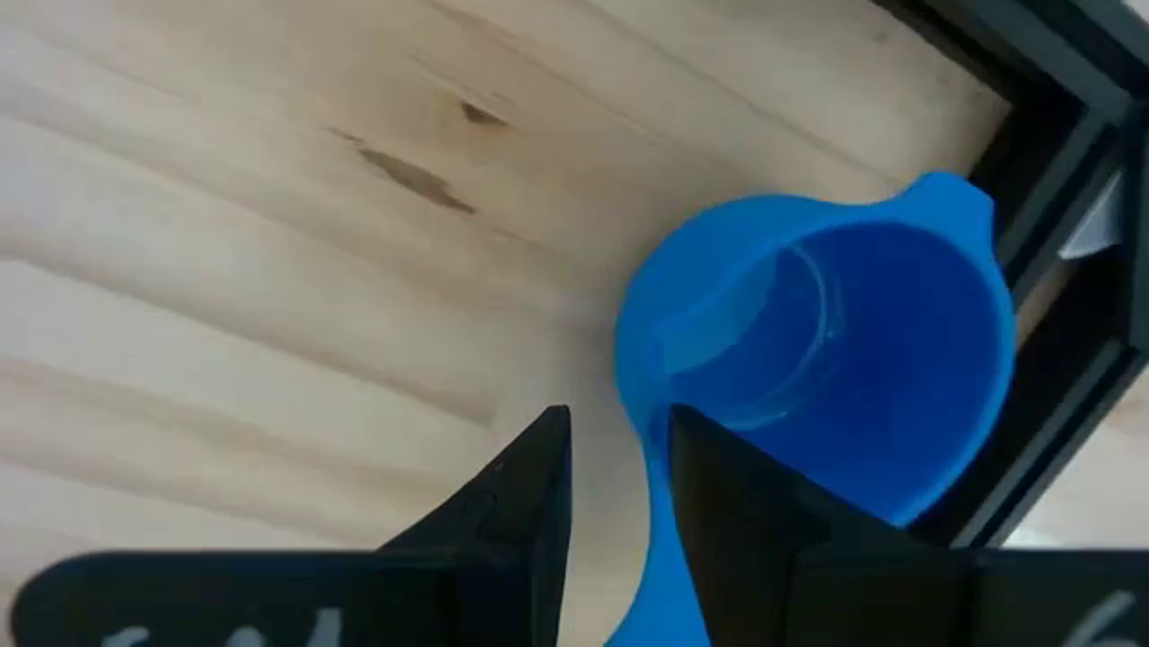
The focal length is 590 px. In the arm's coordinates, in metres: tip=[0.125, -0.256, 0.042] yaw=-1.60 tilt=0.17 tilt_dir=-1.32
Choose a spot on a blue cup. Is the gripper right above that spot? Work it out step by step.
Blue cup: at (826, 362)
Where the gripper would land: (575, 333)
Gap right in the image ≈ 0.071 m
Gap up in the image ≈ -0.009 m
Image right, in the arm's axes = (cos(yaw), sin(yaw)) = (cos(-1.60), sin(-1.60)) = (-0.029, -1.000)
Image up, in the arm's axes = (-sin(yaw), cos(yaw)) = (1.000, -0.029)
Move = gap right * image right + gap up * image up = 0.071 * (-0.029, -1.000) + (-0.009) * (1.000, -0.029) = (-0.011, -0.071) m
Goal = tip + move = (0.125, -0.256) + (-0.011, -0.071) = (0.114, -0.327) m
Length of the move = sqrt((-0.011)^2 + (-0.071)^2) = 0.072 m
Lined up (within 0.02 m)? 0.072 >= 0.02, so no
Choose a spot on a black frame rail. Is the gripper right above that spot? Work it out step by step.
Black frame rail: at (1060, 108)
Where the gripper would land: (575, 333)
Gap right in the image ≈ 0.131 m
Gap up in the image ≈ 0.059 m
Image right, in the arm's axes = (cos(yaw), sin(yaw)) = (cos(-1.60), sin(-1.60)) = (-0.029, -1.000)
Image up, in the arm's axes = (-sin(yaw), cos(yaw)) = (1.000, -0.029)
Move = gap right * image right + gap up * image up = 0.131 * (-0.029, -1.000) + 0.059 * (1.000, -0.029) = (0.055, -0.133) m
Goal = tip + move = (0.125, -0.256) + (0.055, -0.133) = (0.180, -0.389) m
Length of the move = sqrt(0.055^2 + (-0.133)^2) = 0.144 m
Lined up (within 0.02 m)? 0.144 >= 0.02, so no
